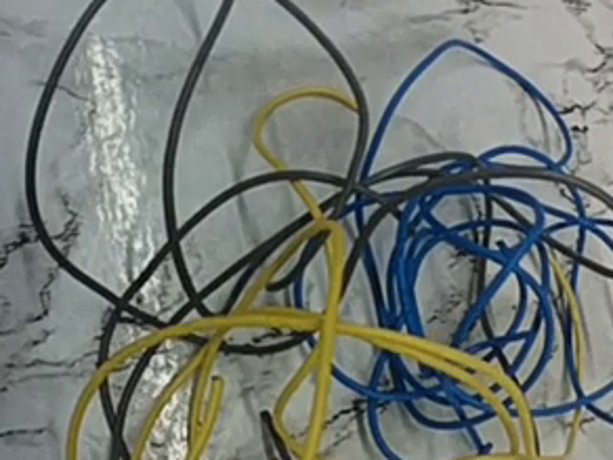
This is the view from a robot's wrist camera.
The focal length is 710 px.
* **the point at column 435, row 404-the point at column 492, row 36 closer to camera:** the point at column 435, row 404
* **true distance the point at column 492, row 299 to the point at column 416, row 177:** 3.7 centimeters
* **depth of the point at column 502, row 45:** 19.8 centimeters
